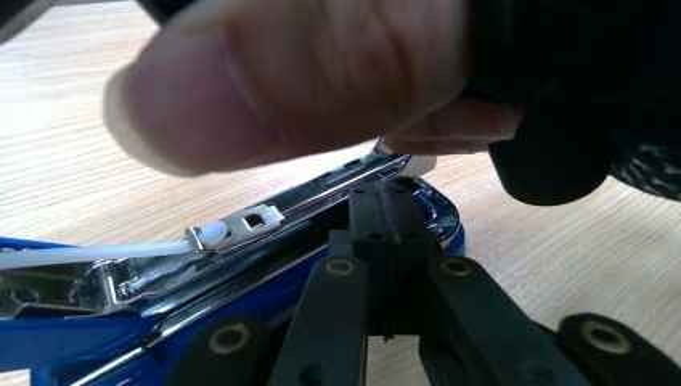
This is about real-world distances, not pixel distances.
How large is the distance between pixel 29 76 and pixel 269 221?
279 millimetres

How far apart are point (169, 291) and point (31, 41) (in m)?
0.37

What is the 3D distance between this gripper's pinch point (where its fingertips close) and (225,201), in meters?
0.07

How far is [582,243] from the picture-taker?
0.13 metres

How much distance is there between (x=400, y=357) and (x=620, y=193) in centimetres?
13.5

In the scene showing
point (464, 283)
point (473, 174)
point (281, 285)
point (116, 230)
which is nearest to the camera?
point (464, 283)

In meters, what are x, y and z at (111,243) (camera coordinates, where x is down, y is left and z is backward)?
(0.019, 0.086, -0.130)

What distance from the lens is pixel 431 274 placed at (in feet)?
0.22

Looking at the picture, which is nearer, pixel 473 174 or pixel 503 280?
pixel 503 280

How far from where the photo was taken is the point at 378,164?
10.8 centimetres

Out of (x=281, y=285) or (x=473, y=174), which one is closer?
(x=281, y=285)

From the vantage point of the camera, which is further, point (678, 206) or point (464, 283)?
point (678, 206)

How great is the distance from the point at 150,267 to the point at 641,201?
19.4cm

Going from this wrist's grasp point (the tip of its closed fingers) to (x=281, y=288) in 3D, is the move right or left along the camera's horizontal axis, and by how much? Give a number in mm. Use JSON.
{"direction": "left", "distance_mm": 25}

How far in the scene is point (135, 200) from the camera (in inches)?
5.89

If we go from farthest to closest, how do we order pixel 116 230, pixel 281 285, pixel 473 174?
pixel 473 174 > pixel 116 230 > pixel 281 285

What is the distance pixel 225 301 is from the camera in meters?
0.08

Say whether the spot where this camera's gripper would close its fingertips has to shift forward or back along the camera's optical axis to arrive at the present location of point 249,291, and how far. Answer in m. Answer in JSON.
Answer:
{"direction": "back", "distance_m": 0.032}

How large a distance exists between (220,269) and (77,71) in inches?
10.64

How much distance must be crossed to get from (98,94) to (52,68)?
7.2 centimetres

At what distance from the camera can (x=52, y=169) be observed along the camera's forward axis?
165mm

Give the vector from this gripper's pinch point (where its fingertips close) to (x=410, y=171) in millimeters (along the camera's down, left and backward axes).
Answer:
(-14, -13, -2)

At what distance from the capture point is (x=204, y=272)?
0.08 metres

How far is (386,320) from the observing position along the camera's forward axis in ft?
0.25

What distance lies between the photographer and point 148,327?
7.1cm

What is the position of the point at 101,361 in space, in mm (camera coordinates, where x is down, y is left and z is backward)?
(33, 47, -68)

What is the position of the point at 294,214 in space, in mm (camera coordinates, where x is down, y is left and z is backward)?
(6, 12, -90)
